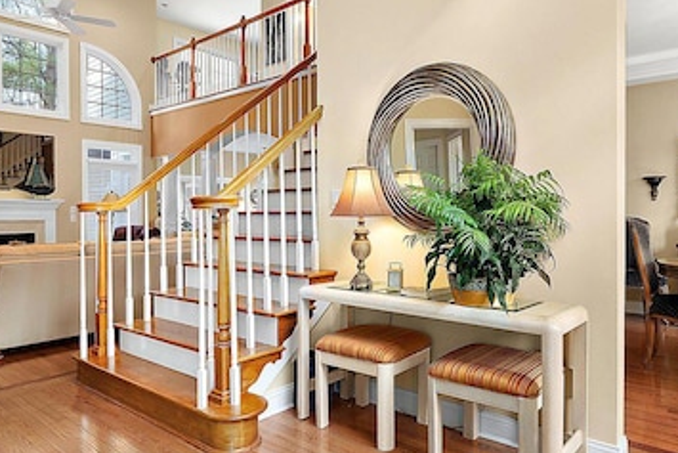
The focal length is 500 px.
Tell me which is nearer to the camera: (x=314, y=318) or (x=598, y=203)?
(x=598, y=203)

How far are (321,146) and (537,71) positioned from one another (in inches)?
60.4

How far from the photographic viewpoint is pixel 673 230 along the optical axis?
5.66 metres

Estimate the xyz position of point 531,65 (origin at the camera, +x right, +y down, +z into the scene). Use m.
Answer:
(0.95, -0.78, 2.37)

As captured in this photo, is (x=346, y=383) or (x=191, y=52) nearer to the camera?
(x=346, y=383)

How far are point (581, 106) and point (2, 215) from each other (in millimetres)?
8260

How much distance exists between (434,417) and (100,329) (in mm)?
2441

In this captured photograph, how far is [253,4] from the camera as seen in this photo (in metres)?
9.72

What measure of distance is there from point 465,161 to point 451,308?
825 millimetres

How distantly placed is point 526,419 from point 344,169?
6.16ft

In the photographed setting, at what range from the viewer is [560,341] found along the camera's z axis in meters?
1.92

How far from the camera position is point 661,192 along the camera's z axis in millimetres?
5739

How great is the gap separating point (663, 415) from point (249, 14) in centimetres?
987

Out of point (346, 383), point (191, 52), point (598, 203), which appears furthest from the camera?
point (191, 52)

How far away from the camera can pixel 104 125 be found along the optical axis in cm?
876

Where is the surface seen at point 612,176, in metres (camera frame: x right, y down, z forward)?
(1.22, -0.22, 2.14)

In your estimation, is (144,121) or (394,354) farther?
(144,121)

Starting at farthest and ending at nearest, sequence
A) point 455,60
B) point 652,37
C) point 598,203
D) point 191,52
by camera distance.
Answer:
point 191,52 → point 652,37 → point 455,60 → point 598,203

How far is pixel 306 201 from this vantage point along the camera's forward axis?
4058 millimetres

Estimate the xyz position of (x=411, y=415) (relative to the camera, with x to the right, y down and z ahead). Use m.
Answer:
(0.43, 1.07, 2.84)

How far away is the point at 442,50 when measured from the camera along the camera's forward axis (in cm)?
273

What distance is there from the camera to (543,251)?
215 cm

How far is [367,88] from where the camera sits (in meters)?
3.13
